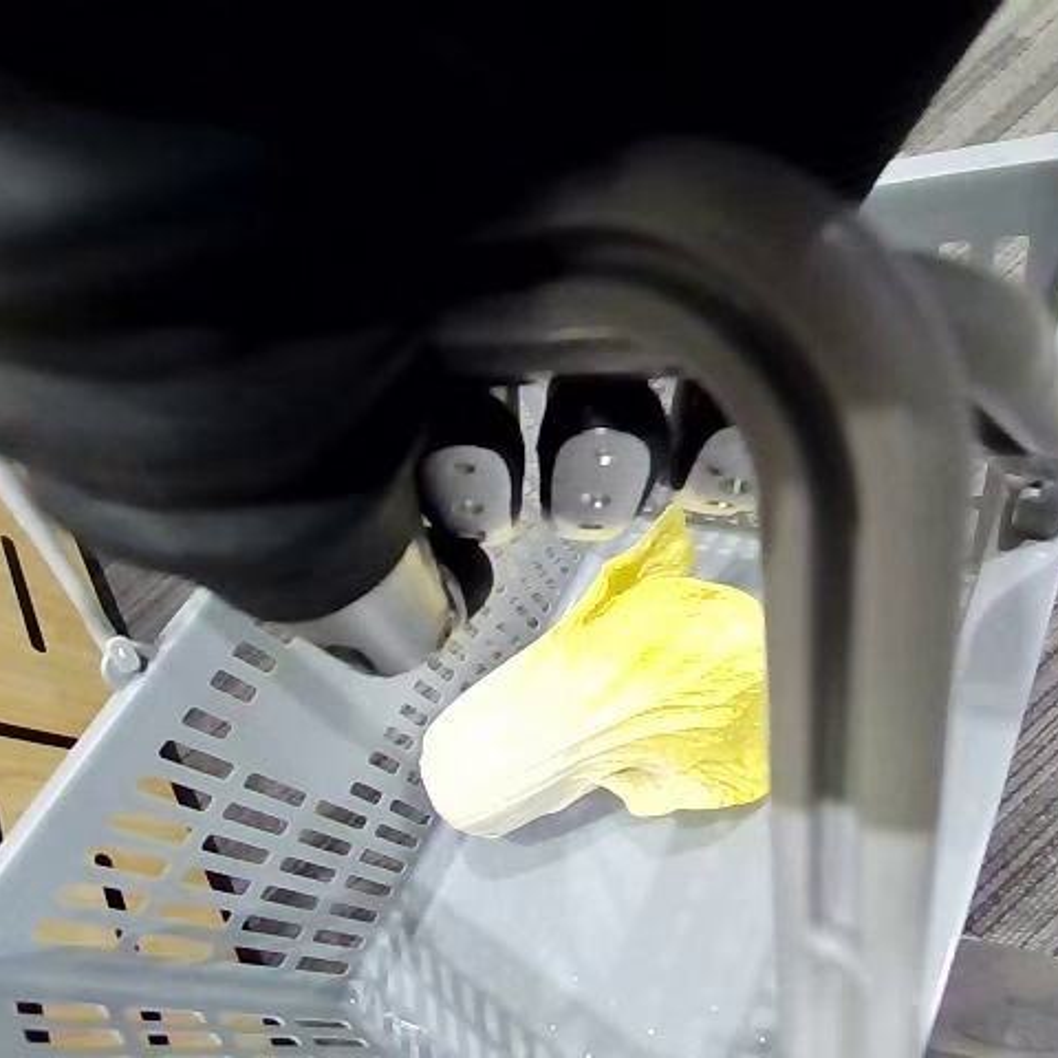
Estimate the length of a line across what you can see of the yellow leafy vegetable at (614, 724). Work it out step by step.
True size ≈ 9.9 cm
Endpoints: (540, 638), (686, 808)
Apparent size = √((686 - 540)² + (808 - 638)²) = 224 px
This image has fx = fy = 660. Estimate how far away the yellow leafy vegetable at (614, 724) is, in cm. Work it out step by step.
Distance = focal length × true size / apparent size = 660 × 9.9 / 224 = 29.2 cm
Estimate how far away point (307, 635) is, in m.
0.087
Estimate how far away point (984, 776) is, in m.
0.136
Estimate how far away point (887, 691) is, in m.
0.057
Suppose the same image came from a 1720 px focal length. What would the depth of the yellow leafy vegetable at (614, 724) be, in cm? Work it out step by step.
Distance = focal length × true size / apparent size = 1720 × 9.9 / 224 = 76.0 cm
